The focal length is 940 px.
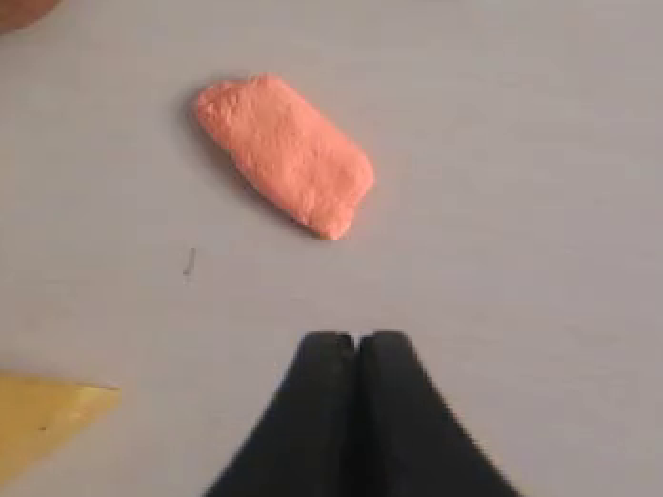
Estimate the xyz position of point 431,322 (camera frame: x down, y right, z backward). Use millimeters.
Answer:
(25, 34, -318)

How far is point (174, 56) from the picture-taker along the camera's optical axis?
0.348 meters

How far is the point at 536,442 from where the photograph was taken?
1.011 ft

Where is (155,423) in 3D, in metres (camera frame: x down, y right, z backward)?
(0.058, -0.059, -0.325)

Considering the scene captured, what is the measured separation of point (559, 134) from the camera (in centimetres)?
32.4

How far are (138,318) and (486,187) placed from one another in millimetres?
129

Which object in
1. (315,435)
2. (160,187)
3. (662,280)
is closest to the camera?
(315,435)

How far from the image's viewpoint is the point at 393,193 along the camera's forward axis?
32.7 cm

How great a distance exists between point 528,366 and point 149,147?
0.505 feet

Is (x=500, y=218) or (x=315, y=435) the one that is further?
(x=500, y=218)

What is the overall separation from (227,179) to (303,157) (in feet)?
0.110

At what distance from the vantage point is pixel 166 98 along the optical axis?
0.345m

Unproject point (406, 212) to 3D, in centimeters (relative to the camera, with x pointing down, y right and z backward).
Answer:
(-1.3, 2.6, -32.6)

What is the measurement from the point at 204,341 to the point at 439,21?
0.141 metres

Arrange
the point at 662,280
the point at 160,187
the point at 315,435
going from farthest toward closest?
1. the point at 160,187
2. the point at 662,280
3. the point at 315,435

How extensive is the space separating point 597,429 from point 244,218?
136mm

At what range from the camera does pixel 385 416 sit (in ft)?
0.316

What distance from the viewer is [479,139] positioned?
327 mm

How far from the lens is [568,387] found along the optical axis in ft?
1.016

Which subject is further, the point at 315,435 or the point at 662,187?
the point at 662,187

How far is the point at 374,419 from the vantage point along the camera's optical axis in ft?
0.318

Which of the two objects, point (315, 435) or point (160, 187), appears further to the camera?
point (160, 187)
